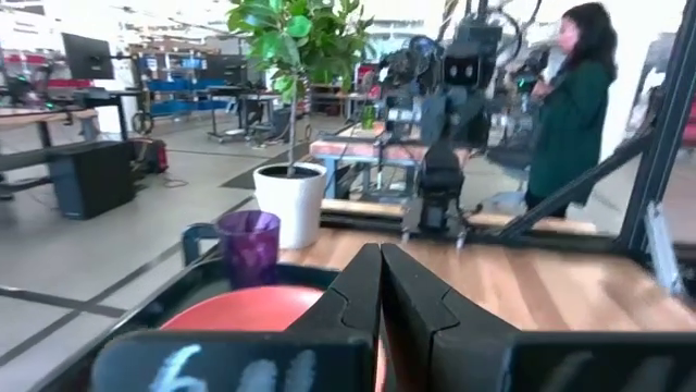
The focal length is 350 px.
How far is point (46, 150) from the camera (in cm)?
298.8
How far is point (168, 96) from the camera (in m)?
5.17
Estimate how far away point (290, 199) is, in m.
0.63
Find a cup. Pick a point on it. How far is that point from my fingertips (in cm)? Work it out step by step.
Where the fingertips would meet: pixel (383, 261), depth: about 11.0 cm
Cup: pixel (247, 229), depth: about 51.5 cm
Ahead = object depth - fingertip depth = 51.5 - 11.0 = 40.5 cm
Right of the fingertips: about -16.1 cm
Down from the fingertips: about 2.4 cm
Straight-line distance = sqrt(ahead^2 + right^2 + down^2) = sqrt(40.5^2 + (-16.1)^2 + 2.4^2) = 43.6 cm
